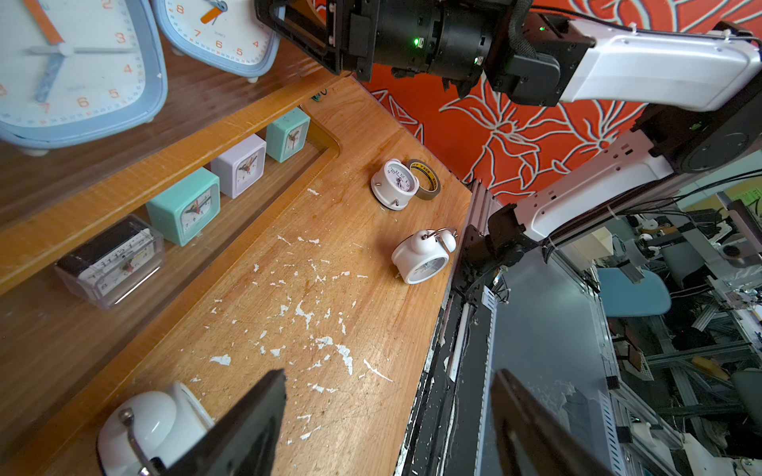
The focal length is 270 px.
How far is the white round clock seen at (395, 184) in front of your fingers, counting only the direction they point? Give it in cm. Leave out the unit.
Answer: 43.3
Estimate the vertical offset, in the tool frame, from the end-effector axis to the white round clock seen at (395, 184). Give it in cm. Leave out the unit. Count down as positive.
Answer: 7.0
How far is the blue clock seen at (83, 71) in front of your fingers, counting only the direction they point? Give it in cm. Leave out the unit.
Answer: 10.8
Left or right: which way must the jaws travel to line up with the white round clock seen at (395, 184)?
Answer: right
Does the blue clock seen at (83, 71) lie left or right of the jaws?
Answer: left
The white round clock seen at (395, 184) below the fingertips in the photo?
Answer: no
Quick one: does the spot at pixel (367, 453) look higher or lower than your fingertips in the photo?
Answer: lower
